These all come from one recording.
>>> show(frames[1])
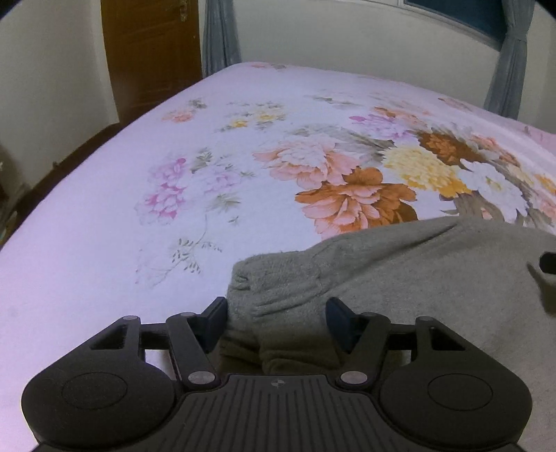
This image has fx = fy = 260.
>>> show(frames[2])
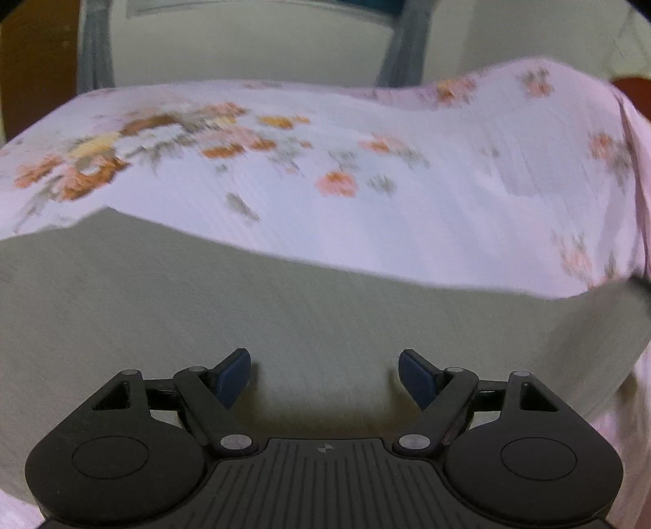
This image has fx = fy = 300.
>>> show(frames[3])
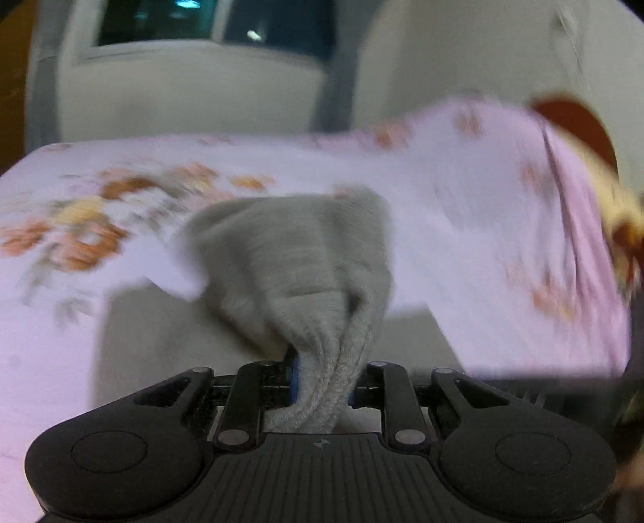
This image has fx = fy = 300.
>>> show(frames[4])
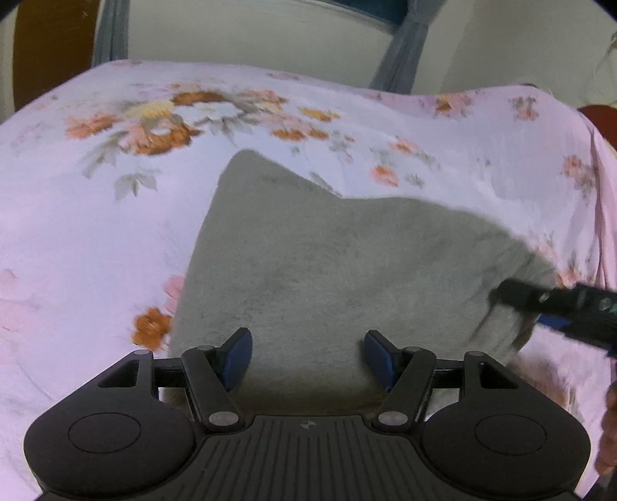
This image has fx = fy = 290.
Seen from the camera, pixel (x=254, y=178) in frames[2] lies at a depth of 35.5 cm.
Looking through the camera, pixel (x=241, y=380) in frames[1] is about 6.3 cm away.
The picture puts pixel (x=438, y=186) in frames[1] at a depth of 24.1 cm.
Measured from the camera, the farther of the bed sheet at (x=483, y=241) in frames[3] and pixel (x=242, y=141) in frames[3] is pixel (x=242, y=141) in frames[3].
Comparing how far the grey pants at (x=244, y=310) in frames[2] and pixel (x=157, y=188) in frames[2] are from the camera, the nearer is the grey pants at (x=244, y=310) in frames[2].
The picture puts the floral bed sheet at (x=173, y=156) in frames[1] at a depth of 26.4 cm.
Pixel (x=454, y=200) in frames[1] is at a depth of 22.4 cm.
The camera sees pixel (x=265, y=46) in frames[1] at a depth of 125.3 cm.
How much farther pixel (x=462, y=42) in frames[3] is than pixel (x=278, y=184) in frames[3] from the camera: 52.3 cm.
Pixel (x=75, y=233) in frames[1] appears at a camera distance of 18.0 cm.
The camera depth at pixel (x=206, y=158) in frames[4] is 34.6 cm.
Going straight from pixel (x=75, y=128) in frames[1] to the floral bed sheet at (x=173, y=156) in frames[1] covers 198.1 cm.
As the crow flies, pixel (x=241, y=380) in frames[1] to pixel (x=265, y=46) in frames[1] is 170.0 cm.
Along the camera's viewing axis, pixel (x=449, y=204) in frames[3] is 67.7 cm out.
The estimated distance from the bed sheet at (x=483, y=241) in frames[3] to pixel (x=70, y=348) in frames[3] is 73.6 cm.
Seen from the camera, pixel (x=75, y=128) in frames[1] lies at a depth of 139.1 cm.
